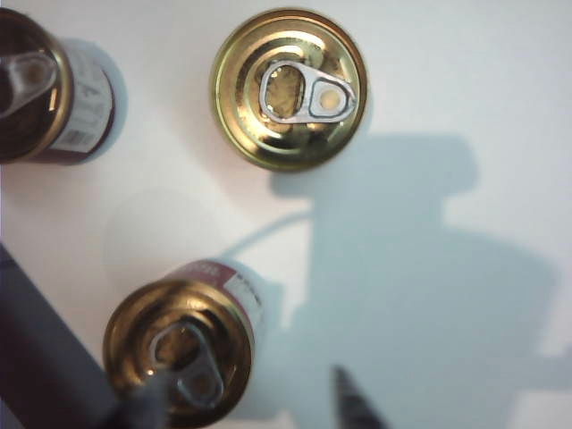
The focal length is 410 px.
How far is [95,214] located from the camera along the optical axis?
185 millimetres

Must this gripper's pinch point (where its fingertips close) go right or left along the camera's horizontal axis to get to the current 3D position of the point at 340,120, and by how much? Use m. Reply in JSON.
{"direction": "right", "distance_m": 0.026}

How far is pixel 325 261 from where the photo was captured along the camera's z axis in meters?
0.179

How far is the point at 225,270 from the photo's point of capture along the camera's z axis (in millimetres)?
171

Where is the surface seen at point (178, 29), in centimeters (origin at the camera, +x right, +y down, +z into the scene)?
(-4.9, -7.9, 17.7)

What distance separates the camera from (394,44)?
17.1 centimetres

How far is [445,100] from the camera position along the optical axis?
17.1 centimetres

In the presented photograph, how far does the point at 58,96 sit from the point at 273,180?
0.282 ft

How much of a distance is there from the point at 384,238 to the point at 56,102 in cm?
13.7

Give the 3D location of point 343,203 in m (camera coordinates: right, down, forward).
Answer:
(0.023, -0.004, 0.177)

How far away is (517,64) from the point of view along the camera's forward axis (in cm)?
16.8

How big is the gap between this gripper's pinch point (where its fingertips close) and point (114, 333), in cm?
7.6

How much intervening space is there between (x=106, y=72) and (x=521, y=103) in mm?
178

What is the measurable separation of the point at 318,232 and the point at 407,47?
0.086 m

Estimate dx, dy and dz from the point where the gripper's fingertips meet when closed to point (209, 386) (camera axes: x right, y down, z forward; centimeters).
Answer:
(-2.1, 2.5, 5.2)

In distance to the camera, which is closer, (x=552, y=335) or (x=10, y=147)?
(x=10, y=147)

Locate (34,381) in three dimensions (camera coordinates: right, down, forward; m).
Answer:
(-0.123, 0.080, 0.194)

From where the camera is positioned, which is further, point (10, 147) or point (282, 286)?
point (282, 286)

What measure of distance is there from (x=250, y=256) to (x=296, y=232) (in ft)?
0.076

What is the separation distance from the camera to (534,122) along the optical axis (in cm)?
16.9

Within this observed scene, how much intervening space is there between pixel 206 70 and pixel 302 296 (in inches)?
4.25

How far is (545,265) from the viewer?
172 mm

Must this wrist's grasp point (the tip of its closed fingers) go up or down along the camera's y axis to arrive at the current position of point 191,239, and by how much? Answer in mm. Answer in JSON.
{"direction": "up", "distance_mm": 26}

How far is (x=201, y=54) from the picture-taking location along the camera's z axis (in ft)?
0.580

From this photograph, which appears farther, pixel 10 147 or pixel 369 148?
pixel 369 148
